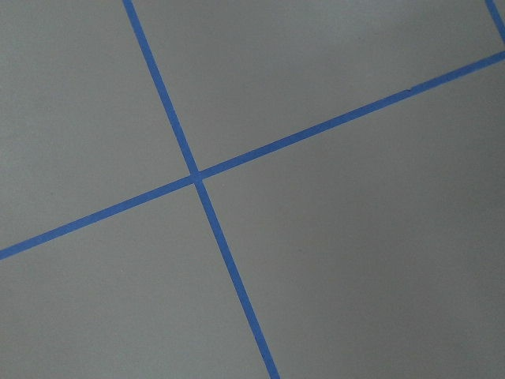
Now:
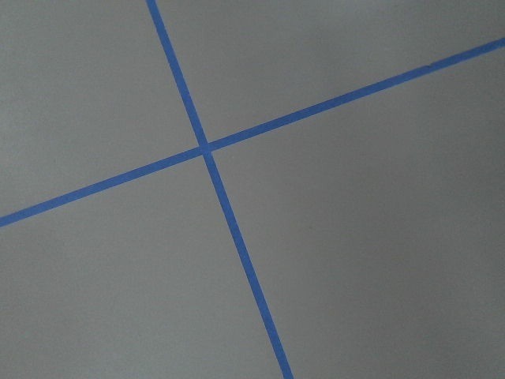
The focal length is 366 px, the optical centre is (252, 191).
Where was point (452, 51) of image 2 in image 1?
[432, 75]
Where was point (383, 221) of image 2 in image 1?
[372, 242]
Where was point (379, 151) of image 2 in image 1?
[364, 173]
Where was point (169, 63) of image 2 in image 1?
[159, 96]
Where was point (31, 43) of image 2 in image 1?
[27, 82]
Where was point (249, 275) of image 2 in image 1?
[243, 299]
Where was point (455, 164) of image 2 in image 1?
[440, 184]
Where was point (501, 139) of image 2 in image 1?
[484, 158]
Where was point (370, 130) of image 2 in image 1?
[355, 154]
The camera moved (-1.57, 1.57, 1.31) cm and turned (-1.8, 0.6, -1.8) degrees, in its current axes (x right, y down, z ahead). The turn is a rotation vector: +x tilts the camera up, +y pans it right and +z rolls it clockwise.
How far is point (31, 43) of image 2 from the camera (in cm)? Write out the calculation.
Match in image 1: (27, 82)
Lens distortion: small
Corrected for the turn = (27, 82) rotated by (1.8, -0.6, 1.8) degrees = (23, 61)
Parallax in y = 61 - 43 = 18 px
Pixels from centre = 61 - 191 = -130 px
Depth = (focal length * move down - pixels from centre * move ahead) / parallax = (366 * 1.57 - (-130) * 1.31) / 18 = (574.62 - (-170.3)) / 18 = 744.92 / 18 = 41.4 cm
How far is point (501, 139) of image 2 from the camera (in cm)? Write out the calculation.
Match in image 1: (484, 158)
Lens distortion: small
Corrected for the turn = (484, 158) rotated by (1.8, -0.6, 1.8) degrees = (480, 154)
Parallax in x = 480 - 501 = -21 px
Pixels from centre = 480 - 252 = 228 px
Depth = (focal length * move right - pixels from centre * move ahead) / parallax = (366 * (-1.57) - 228 * 1.31) / (-21) = (-574.62 - 298.68) / (-21) = -873.3 / (-21) = 41.6 cm
